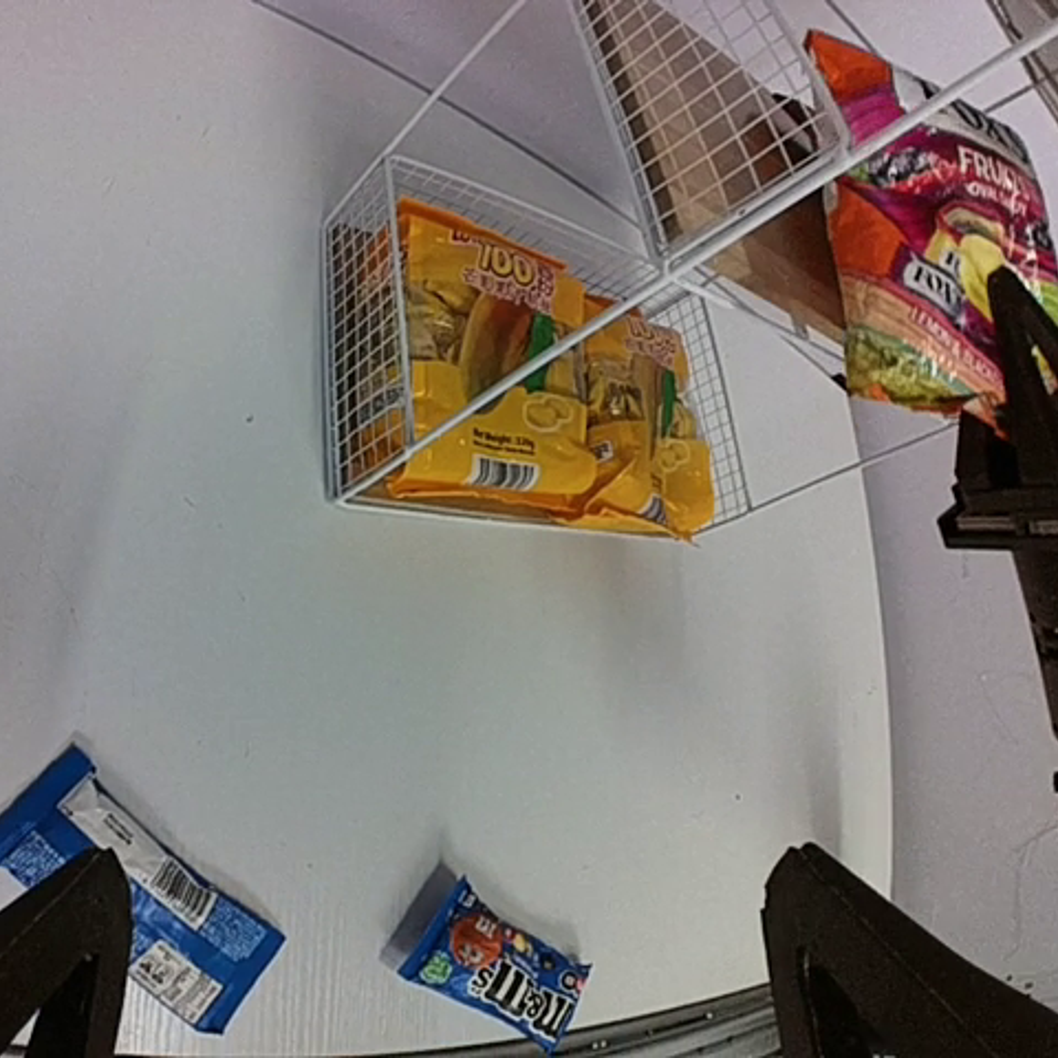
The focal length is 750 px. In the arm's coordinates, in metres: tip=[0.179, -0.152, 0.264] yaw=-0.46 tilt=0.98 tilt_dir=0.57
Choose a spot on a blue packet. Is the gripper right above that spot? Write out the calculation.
Blue packet: pixel (474, 957)
Spot straight below the gripper: (95, 801)
Offset right in the image ≈ 0.196 m
Offset up in the image ≈ -0.082 m
Image right, in the arm's axes = (cos(yaw), sin(yaw)) = (cos(-0.46), sin(-0.46)) = (0.896, -0.444)
Image up, in the arm's axes = (-sin(yaw), cos(yaw)) = (0.444, 0.896)
Move = offset right · image right + offset up · image up = 0.196 · (0.896, -0.444) + (-0.082) · (0.444, 0.896) = (0.139, -0.160) m
Goal = tip + move = (0.179, -0.152) + (0.139, -0.160) = (0.318, -0.312) m
Distance to move = √(0.139² + (-0.160)²) = 0.212 m
Lined up (within 0.02 m)? 0.212 ≥ 0.02, so no
